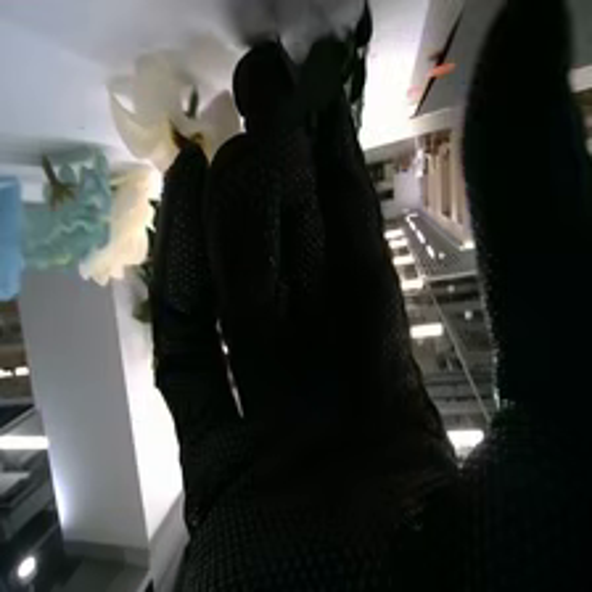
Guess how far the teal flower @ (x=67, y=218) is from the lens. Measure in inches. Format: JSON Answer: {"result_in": 5.9}
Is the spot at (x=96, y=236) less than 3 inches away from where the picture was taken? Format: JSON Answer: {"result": false}
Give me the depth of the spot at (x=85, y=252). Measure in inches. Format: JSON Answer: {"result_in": 6.2}
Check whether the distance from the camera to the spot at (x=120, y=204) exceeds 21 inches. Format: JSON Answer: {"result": false}
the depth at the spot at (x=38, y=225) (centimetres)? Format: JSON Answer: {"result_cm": 15.1}
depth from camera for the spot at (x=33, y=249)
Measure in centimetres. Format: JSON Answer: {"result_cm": 15.0}
